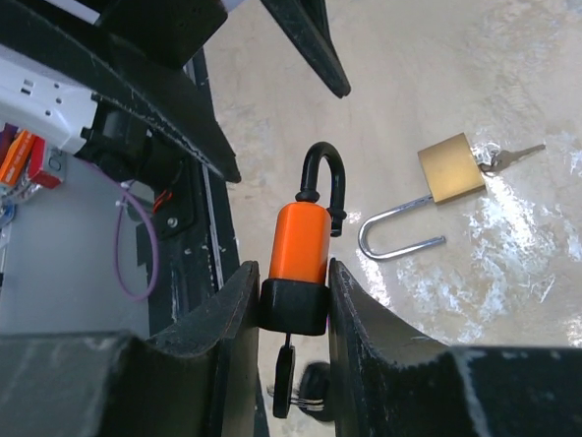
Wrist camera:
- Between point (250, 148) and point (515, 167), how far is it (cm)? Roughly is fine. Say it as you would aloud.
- thirty-one centimetres
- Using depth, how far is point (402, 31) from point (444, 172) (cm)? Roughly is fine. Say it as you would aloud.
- twenty centimetres
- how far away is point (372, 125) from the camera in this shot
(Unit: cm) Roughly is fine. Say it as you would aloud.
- forty-two centimetres
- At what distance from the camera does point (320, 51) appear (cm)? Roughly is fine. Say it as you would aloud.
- fifteen centimetres
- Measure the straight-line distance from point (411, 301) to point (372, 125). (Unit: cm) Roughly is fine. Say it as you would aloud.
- twenty centimetres
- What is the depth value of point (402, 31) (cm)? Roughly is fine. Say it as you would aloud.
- forty-four centimetres
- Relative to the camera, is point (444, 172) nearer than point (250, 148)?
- yes
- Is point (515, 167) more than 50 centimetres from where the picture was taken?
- no
